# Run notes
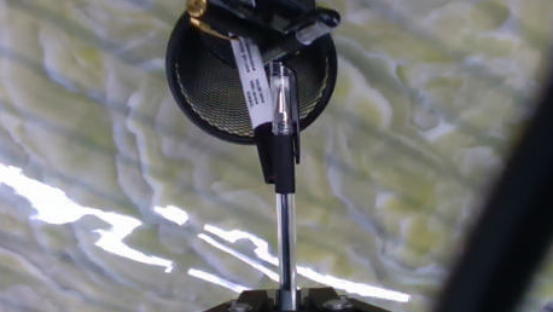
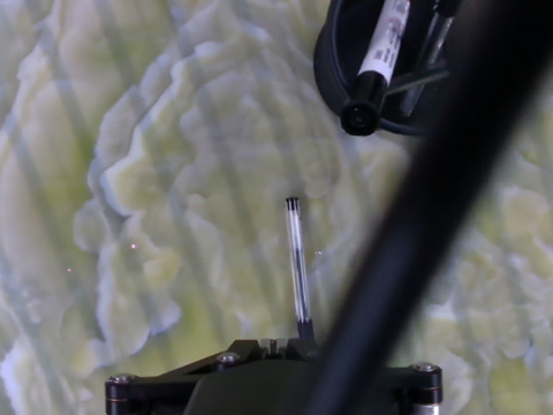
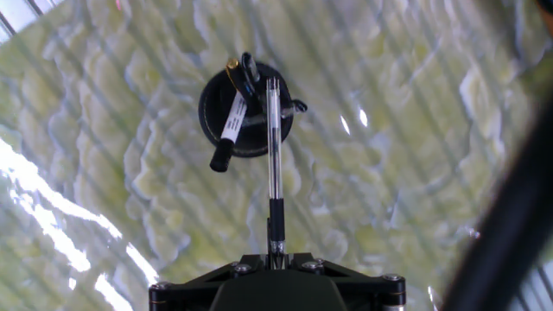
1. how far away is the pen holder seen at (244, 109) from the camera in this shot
Roughly 39.9 cm.
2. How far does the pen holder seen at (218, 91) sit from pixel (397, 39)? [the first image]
My estimate is 14.2 cm.
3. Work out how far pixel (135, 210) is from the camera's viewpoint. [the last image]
50.9 cm or so.
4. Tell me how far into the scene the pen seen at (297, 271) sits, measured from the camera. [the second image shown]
I'd estimate 34.7 cm.
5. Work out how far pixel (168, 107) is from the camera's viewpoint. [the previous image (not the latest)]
It's 32.9 cm away.
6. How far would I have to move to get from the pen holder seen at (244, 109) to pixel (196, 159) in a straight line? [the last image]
approx 12.1 cm
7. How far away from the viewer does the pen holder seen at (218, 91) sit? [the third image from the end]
31.5 cm, roughly.
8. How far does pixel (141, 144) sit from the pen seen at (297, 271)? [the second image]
Around 13.1 cm.
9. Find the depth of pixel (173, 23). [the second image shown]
About 32.2 cm from the camera.
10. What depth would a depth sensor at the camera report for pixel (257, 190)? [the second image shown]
Depth: 33.8 cm.
